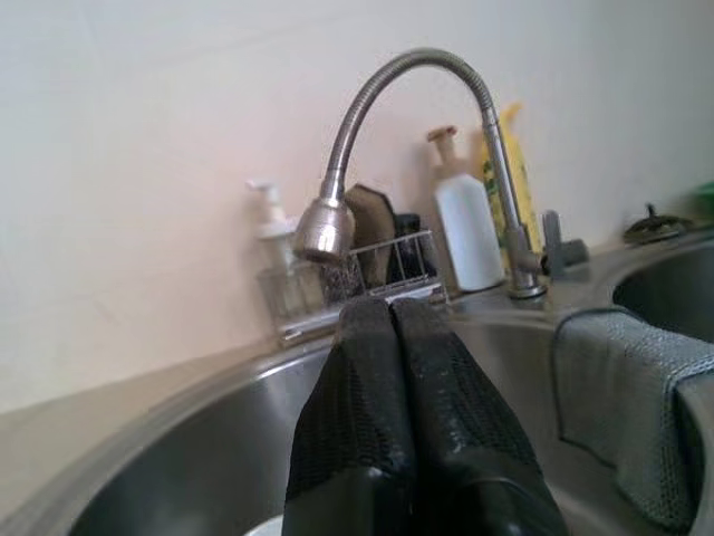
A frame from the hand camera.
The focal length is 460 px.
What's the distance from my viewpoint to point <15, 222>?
The picture puts point <15, 222> at a depth of 20.4 inches.
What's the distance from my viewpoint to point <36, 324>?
The picture puts point <36, 324> at a depth of 21.0 inches.
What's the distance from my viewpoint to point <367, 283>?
The picture puts point <367, 283> at a depth of 19.6 inches.
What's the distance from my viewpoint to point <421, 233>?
The picture puts point <421, 233> at a depth of 19.2 inches.
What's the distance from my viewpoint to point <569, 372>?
The picture puts point <569, 372> at a depth of 13.5 inches.
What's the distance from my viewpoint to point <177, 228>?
The picture puts point <177, 228> at a depth of 21.0 inches.
